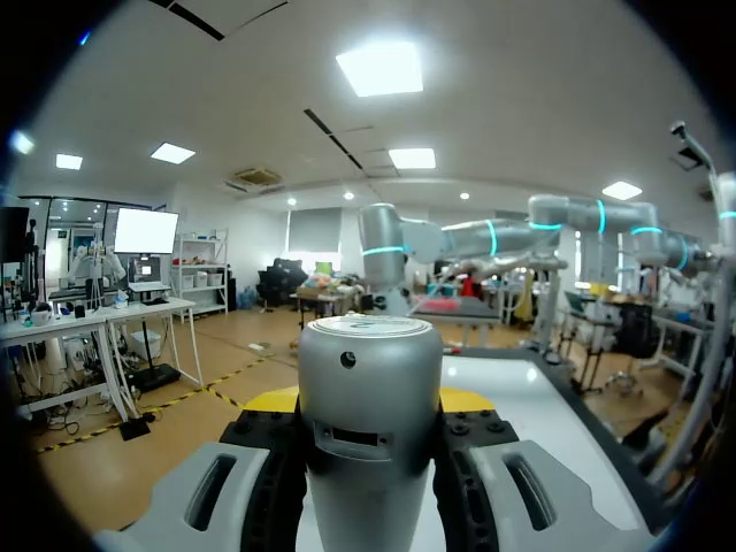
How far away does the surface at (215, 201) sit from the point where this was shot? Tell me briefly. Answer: Maybe 413 centimetres.
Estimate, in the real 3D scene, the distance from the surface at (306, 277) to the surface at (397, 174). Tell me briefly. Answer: Around 314 centimetres.
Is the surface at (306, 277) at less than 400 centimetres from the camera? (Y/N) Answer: N.
